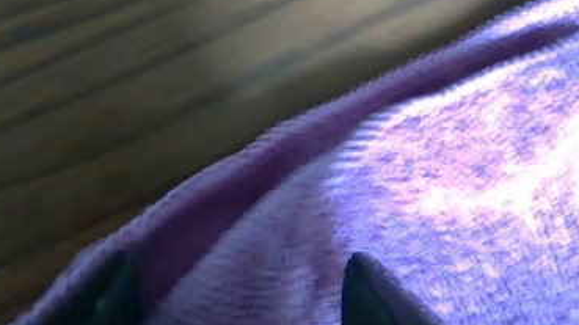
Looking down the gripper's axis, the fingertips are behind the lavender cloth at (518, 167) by 28mm.
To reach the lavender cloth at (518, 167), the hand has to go right.
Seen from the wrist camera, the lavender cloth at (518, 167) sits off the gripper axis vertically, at 6mm up.
